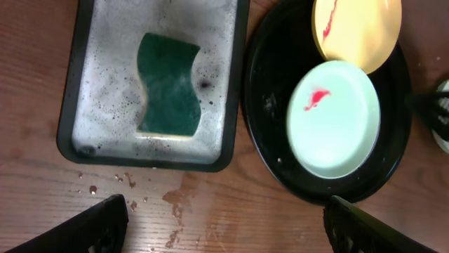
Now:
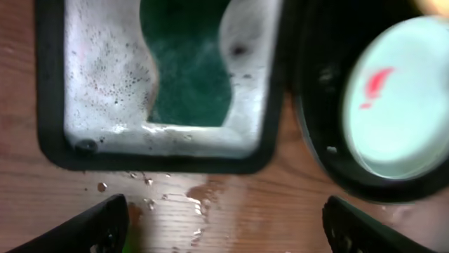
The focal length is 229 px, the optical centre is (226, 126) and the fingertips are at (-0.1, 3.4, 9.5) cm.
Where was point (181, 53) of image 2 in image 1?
[164, 83]
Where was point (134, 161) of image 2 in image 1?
[124, 163]
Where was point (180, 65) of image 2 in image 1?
[163, 91]
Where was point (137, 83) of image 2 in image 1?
[130, 104]
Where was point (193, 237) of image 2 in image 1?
[168, 239]
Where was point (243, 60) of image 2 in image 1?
[207, 92]
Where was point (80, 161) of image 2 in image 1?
[82, 161]
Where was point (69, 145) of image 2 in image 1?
[74, 148]
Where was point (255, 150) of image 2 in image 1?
[218, 157]
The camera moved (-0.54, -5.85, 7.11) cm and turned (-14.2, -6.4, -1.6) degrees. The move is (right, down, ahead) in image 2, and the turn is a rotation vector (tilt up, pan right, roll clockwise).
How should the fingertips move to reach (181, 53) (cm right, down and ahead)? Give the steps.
Same point in image 1: (164, 83)
Lens distortion: small
Corrected for the turn = (164, 83) rotated by (14.2, 6.4, 1.6) degrees = (189, 20)
Parallax in y = 20 - 53 = -33 px
Pixels from centre = 20 - 126 = -106 px
Depth = (focal length * move down - pixels from centre * move ahead) / parallax = (229 * (-5.85) - (-106) * 7.11) / (-33) = (-1339.65 - (-753.66)) / (-33) = -585.99 / (-33) = 17.8 cm
Right of the camera = (x - centre x) * depth / focal length = (181 - 226) * 17.8 / 229 = -3.5 cm
Down from the camera = (y - centre y) * depth / focal length = (53 - 126) * 17.8 / 229 = -5.7 cm
From the fingertips = (right, down, depth) - fingertips = (-3.5, -5.7, 17.8) - (-0.1, 3.4, 9.5) = (-3.4, -9.1, 8.3) cm
Between the fingers? no
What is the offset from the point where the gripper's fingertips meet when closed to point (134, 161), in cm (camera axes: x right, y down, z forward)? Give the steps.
Same point in image 1: (124, 163)
Lens distortion: small
Corrected for the turn = (124, 163) rotated by (14.2, 6.4, 1.6) degrees = (154, 103)
Parallax in y = 103 - 161 = -58 px
Pixels from centre = 103 - 126 = -23 px
Depth = (focal length * move down - pixels from centre * move ahead) / parallax = (229 * (-5.85) - (-23) * 7.11) / (-58) = (-1339.65 - (-163.53)) / (-58) = -1176.12 / (-58) = 20.3 cm
Right of the camera = (x - centre x) * depth / focal length = (134 - 226) * 20.3 / 229 = -8.2 cm
Down from the camera = (y - centre y) * depth / focal length = (161 - 126) * 20.3 / 229 = 3.1 cm
From the fingertips = (right, down, depth) - fingertips = (-8.2, 3.1, 20.3) - (-0.1, 3.4, 9.5) = (-8.1, -0.3, 10.8) cm
Between the fingers? no
